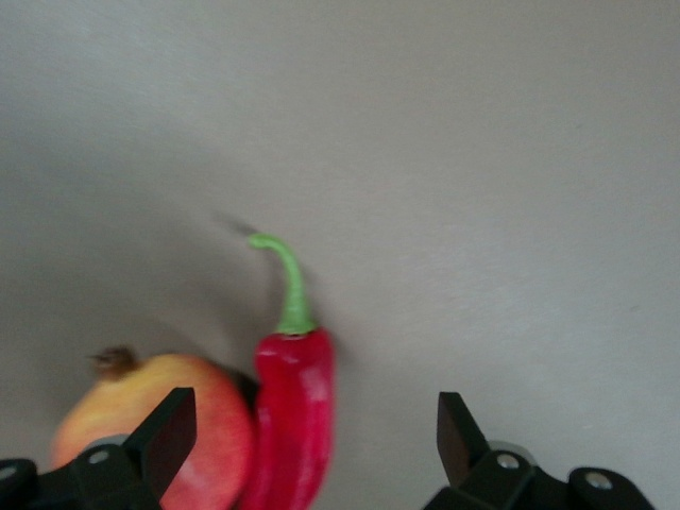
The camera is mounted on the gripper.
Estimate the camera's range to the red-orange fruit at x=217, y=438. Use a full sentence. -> From the viewpoint of this photo, the red-orange fruit at x=217, y=438 is 158 mm away.
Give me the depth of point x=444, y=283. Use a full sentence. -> The camera sees point x=444, y=283 at a depth of 219 mm.
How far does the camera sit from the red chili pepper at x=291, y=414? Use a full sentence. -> The distance between the camera and the red chili pepper at x=291, y=414 comes out to 175 mm.
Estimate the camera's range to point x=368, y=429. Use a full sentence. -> The image puts point x=368, y=429 at a depth of 222 mm.
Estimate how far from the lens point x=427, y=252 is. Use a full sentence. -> Point x=427, y=252 has a depth from the camera of 217 mm.
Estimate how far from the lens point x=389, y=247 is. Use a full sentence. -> The depth at point x=389, y=247 is 214 mm.
